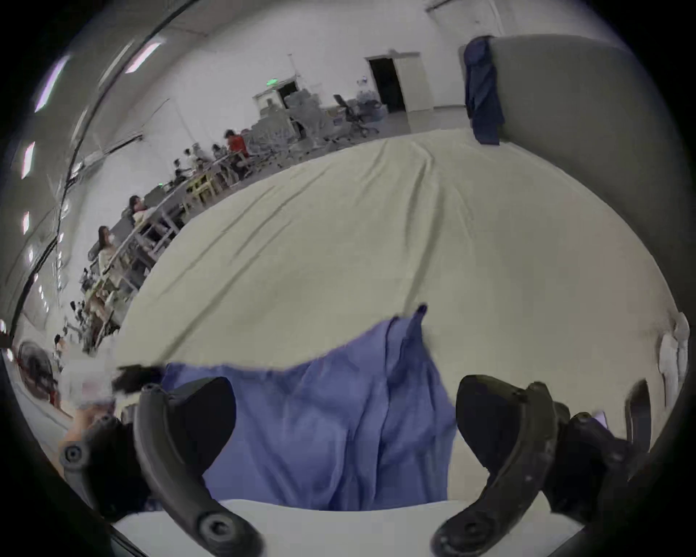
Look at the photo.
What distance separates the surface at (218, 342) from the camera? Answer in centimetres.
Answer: Approximately 32 centimetres
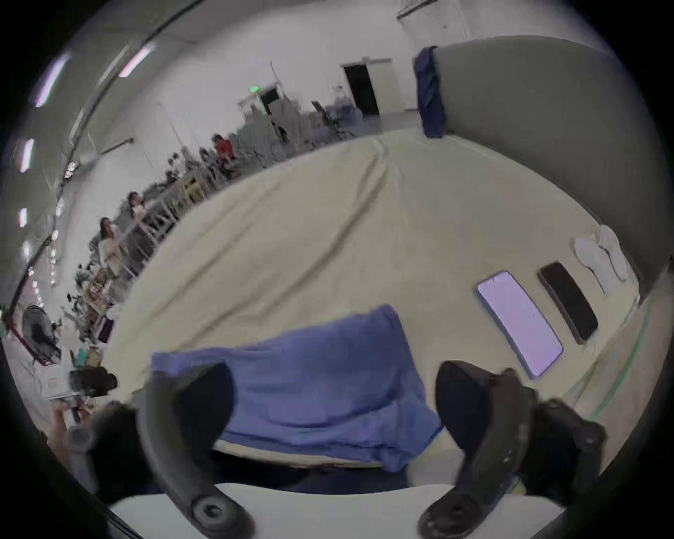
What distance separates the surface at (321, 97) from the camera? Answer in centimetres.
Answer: Approximately 485 centimetres
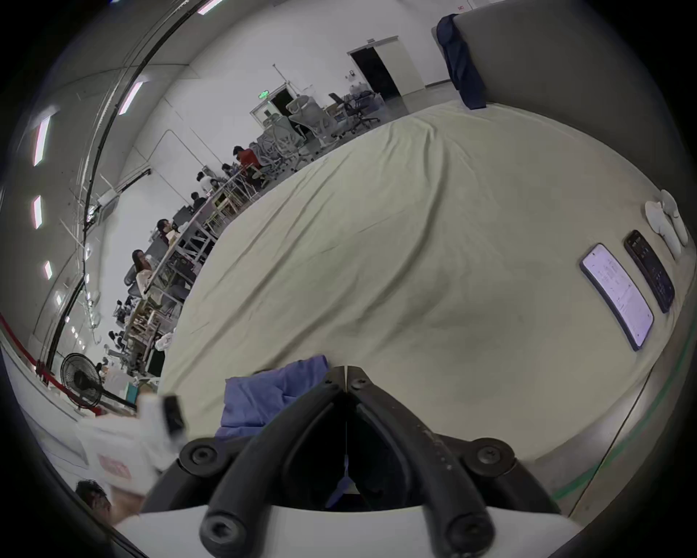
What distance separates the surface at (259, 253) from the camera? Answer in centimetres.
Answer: Approximately 70 centimetres
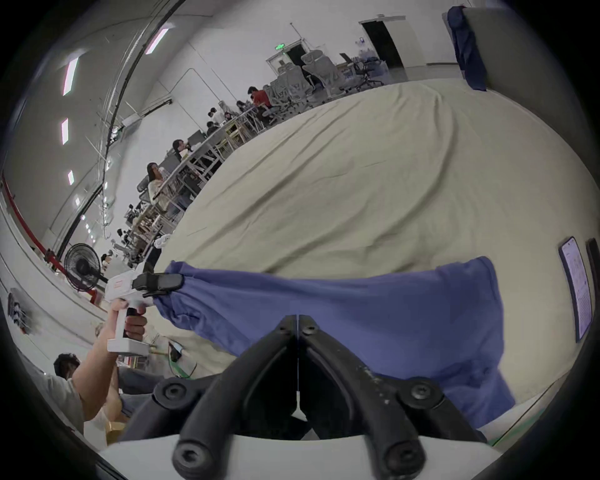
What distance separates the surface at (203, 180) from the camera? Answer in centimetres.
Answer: Approximately 153 centimetres
